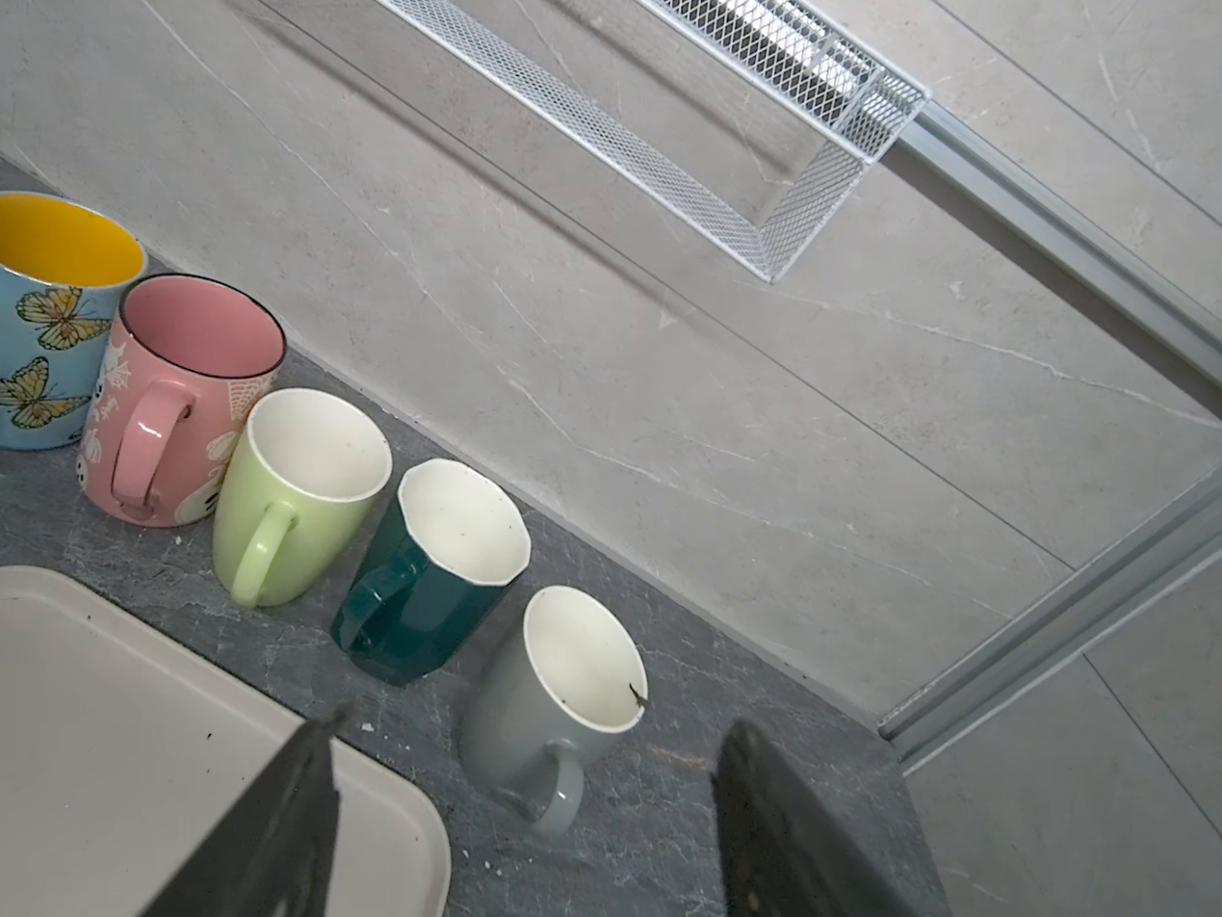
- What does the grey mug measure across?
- 2.9in
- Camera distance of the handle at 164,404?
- 12.1in
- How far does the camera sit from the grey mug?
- 13.4in
